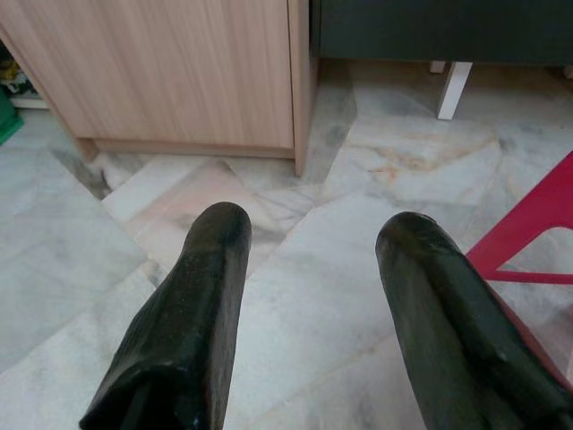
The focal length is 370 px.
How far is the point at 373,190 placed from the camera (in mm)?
870

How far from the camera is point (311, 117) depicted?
38.03 inches

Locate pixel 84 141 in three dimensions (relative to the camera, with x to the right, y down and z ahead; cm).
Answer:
(-52.7, -19.0, 91.4)

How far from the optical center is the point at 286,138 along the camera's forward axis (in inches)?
32.03

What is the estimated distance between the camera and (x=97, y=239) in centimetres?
80.8

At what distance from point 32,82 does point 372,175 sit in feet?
2.607

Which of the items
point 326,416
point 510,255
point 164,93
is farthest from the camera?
point 164,93

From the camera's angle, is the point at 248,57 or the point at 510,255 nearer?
the point at 510,255

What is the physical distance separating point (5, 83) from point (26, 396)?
0.926 metres

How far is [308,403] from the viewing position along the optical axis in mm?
594

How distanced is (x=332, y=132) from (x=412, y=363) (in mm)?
958

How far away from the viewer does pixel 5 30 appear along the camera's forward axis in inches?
27.13

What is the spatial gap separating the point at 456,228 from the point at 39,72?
951 mm

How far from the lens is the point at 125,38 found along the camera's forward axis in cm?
67.0

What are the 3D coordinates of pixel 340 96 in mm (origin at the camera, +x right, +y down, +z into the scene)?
(148, -366, 1102)

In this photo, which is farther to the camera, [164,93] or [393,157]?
[393,157]

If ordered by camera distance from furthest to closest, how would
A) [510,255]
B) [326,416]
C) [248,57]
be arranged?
[248,57]
[326,416]
[510,255]

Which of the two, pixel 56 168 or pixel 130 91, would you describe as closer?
pixel 130 91

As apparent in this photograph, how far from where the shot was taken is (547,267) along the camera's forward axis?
0.733 m

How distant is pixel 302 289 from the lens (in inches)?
28.26

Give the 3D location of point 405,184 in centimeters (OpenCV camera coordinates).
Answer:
(27.4, -7.6, 87.7)

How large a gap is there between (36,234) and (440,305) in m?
0.975

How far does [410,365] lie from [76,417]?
0.705 m
